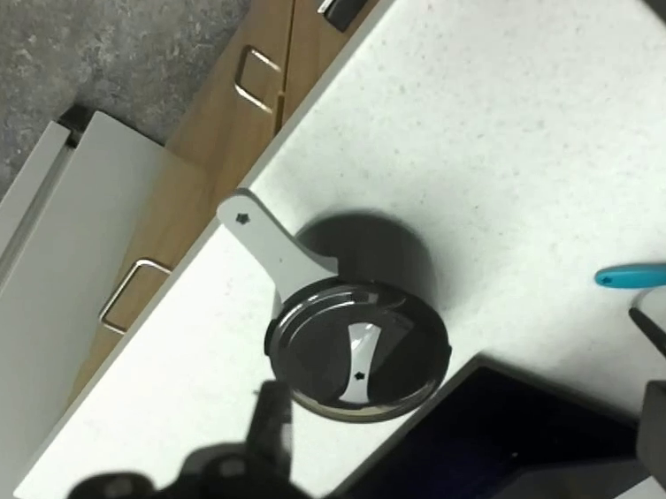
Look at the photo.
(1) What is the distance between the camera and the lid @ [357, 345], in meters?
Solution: 0.39 m
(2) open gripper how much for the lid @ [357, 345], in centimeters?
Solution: 12 cm
